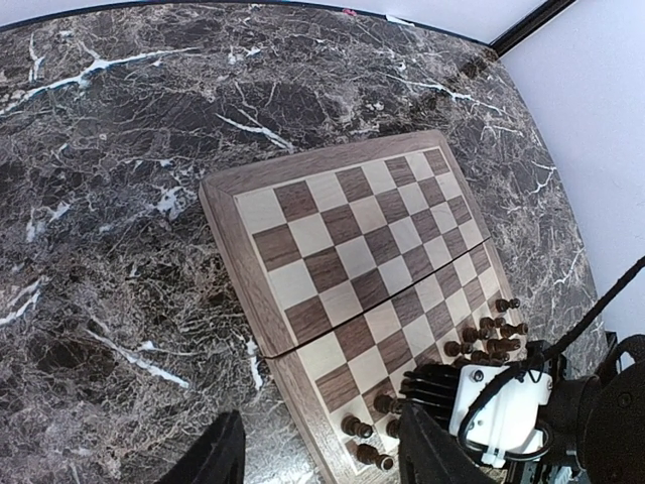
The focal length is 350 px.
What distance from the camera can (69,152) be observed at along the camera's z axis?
0.228 m

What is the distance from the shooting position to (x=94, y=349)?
20.5 cm

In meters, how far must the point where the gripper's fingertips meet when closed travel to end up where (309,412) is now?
0.158

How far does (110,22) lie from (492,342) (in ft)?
1.729

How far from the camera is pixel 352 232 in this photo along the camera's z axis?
29.0 centimetres

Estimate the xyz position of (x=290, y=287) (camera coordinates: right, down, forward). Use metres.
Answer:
(-0.017, 0.033, 0.254)

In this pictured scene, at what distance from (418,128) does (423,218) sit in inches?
5.60

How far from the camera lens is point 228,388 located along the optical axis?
0.239 m

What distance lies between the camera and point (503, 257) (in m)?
0.415

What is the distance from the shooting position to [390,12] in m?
0.472

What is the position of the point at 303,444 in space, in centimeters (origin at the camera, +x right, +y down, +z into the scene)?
(-0.8, 16.3, 25.0)

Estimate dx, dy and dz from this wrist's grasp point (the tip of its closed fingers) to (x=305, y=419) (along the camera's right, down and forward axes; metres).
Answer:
(-0.008, 0.075, 0.139)

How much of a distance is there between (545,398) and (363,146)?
26.3 centimetres

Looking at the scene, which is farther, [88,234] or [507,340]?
[507,340]

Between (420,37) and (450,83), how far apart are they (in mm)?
94

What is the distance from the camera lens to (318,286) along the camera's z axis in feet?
0.865

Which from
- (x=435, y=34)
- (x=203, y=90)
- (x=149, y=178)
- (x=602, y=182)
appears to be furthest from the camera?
(x=602, y=182)

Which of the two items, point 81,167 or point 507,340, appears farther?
point 507,340

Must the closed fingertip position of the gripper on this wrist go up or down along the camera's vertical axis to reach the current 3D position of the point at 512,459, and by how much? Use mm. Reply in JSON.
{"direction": "down", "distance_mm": 73}

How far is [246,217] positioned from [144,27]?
24.2 centimetres

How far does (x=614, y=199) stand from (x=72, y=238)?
873 millimetres

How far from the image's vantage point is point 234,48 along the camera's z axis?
0.320 meters

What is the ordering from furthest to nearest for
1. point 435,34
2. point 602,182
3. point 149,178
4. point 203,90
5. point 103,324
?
point 602,182, point 435,34, point 203,90, point 149,178, point 103,324

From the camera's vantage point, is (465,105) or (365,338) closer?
(365,338)

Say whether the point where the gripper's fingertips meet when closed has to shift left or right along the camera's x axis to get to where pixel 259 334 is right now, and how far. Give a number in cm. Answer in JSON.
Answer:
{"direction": "left", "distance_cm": 4.1}

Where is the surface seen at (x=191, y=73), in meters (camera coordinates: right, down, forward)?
(-0.117, -0.164, 0.292)

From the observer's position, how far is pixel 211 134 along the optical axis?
11.24 inches
